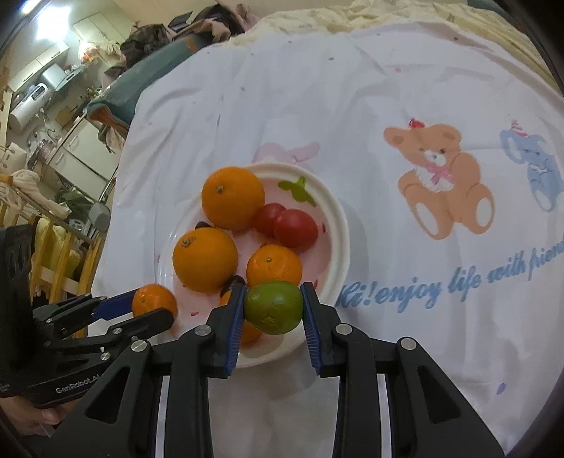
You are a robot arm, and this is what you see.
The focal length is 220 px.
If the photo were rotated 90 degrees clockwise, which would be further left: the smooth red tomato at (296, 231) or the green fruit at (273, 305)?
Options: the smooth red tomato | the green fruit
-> the green fruit
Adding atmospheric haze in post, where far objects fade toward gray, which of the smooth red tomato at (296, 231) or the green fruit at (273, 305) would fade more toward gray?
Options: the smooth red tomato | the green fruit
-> the smooth red tomato
